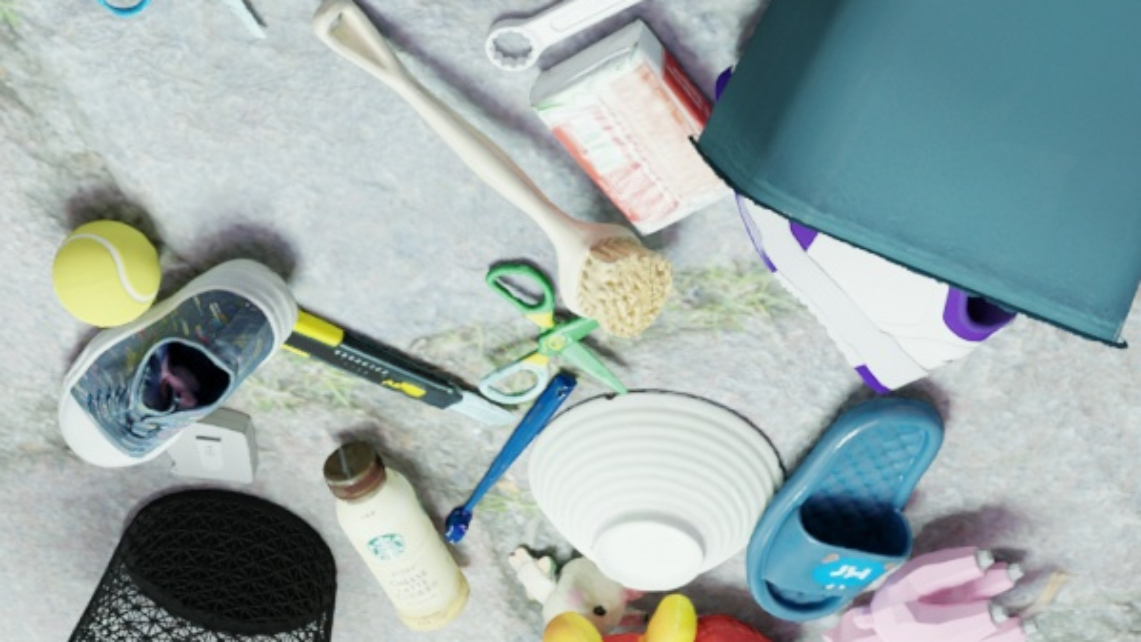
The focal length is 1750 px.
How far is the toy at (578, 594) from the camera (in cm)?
128.0
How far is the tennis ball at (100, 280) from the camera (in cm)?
108.0
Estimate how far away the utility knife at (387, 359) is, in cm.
114.8
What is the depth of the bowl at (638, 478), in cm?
118.6
